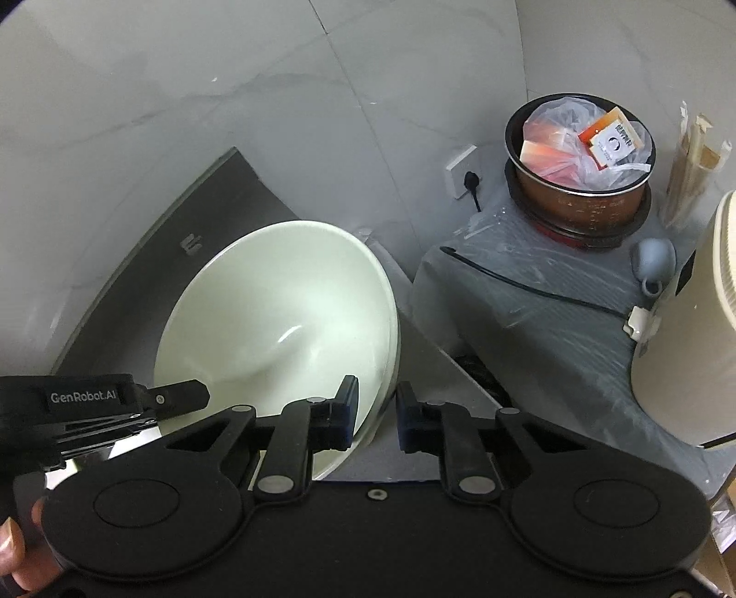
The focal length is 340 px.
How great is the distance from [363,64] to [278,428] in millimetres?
405

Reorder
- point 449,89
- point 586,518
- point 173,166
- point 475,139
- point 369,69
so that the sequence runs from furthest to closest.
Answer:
point 475,139, point 449,89, point 369,69, point 173,166, point 586,518

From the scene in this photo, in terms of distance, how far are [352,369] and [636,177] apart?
399 mm

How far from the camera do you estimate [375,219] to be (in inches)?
20.45

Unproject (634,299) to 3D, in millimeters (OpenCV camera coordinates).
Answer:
(342, -1, 360)

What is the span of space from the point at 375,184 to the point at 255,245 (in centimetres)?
34.1

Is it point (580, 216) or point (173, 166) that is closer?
point (173, 166)

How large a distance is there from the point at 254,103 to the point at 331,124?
0.10 m

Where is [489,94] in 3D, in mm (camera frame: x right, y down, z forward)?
(194, -359, 492)

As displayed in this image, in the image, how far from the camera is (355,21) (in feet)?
0.95

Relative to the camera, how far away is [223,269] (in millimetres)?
172

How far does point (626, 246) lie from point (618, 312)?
11.7cm

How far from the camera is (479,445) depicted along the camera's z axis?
0.227ft

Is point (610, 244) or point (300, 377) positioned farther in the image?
point (610, 244)

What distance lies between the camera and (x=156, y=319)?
298 millimetres

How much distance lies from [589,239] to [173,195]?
0.50m

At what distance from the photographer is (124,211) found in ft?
0.89

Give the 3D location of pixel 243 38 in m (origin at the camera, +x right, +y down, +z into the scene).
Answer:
(-0.130, -0.254, 0.238)

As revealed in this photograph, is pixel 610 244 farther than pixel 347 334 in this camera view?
Yes

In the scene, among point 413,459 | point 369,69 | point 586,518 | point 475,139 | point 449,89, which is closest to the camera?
point 586,518

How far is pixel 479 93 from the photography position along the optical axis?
0.48 meters

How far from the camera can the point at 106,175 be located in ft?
0.77

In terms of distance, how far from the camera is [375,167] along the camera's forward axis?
45.5 cm
